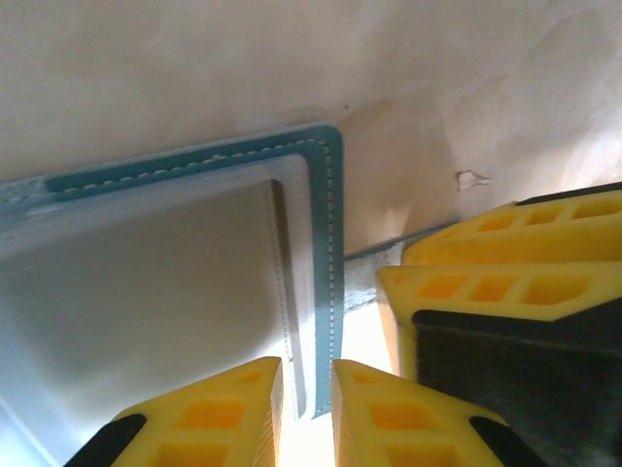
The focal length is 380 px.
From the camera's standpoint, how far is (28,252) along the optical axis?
6.7 centimetres

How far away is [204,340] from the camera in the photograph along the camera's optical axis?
0.09 m

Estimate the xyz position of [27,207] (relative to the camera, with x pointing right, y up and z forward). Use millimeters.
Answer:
(-48, 5, 66)

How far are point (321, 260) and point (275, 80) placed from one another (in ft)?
0.15

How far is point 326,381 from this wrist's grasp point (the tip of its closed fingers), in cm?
3.7

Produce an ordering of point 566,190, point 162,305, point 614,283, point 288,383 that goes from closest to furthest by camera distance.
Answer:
point 614,283 → point 162,305 → point 288,383 → point 566,190

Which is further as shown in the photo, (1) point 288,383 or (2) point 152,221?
(1) point 288,383

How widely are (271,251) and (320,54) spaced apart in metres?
0.04

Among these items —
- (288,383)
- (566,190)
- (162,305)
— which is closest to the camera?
(162,305)

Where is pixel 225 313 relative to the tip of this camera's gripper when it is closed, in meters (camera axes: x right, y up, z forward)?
(-0.020, 0.015, 0.000)

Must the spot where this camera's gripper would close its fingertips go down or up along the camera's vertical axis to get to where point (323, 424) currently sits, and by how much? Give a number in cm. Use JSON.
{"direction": "down", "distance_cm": 4.0}

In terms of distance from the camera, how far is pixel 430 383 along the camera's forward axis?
0.255ft

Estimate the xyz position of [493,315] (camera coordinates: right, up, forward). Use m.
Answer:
(0.033, -0.014, 0.067)

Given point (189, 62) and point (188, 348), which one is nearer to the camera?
point (189, 62)

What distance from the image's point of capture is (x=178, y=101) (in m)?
0.07

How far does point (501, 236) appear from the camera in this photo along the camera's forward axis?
0.10 meters

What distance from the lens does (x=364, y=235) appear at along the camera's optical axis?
110 mm

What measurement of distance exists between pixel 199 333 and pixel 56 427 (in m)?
0.04

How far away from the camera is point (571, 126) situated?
5.06 inches

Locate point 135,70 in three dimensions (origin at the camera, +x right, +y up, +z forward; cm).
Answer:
(-2.9, 2.9, 6.5)

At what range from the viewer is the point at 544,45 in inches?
4.11

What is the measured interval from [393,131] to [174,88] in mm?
53

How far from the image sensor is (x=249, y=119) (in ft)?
0.26

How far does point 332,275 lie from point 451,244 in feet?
0.11

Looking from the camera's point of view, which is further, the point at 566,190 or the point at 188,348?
the point at 566,190

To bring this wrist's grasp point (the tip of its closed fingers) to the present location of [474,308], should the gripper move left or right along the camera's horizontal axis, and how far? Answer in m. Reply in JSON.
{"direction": "right", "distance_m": 0.031}

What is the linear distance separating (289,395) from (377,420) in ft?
0.19
